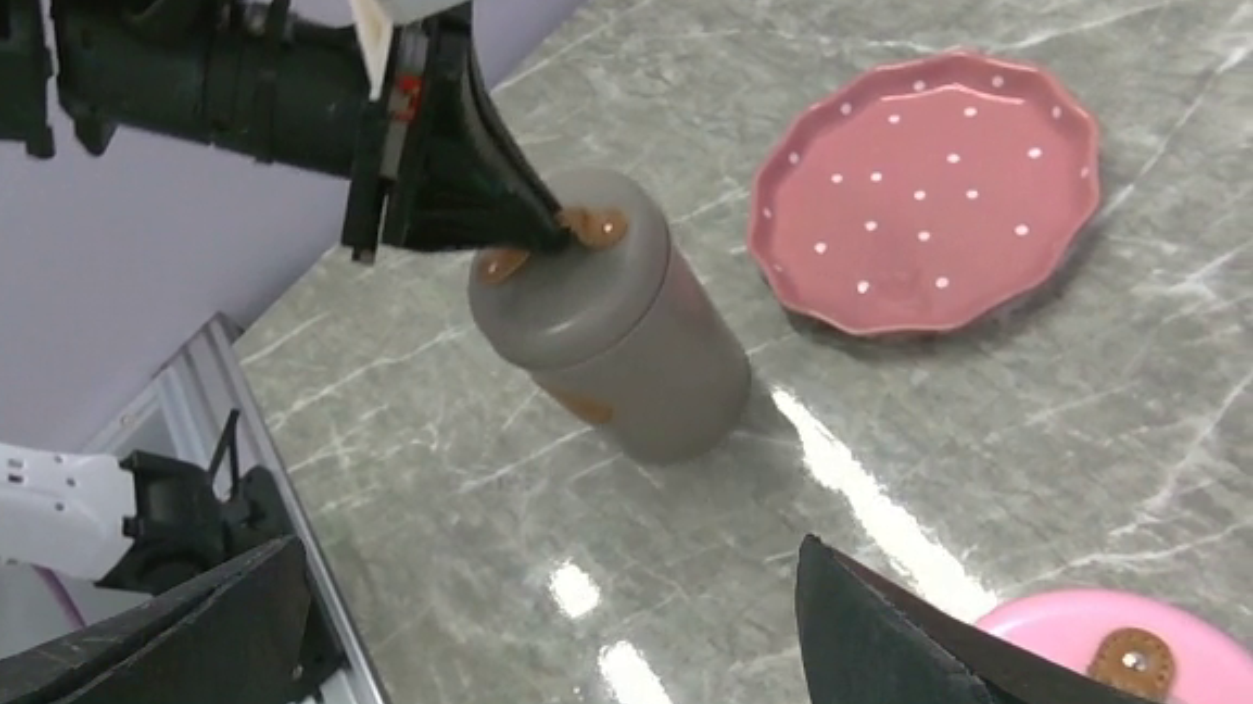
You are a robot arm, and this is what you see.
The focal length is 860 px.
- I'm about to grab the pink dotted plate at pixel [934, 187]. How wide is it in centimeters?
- ~19.4 cm
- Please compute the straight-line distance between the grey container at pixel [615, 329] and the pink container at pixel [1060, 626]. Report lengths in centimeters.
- ~22.2 cm
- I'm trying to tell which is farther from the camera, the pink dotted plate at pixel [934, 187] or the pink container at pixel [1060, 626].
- The pink dotted plate
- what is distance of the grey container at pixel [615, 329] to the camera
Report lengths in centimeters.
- ~40.1 cm
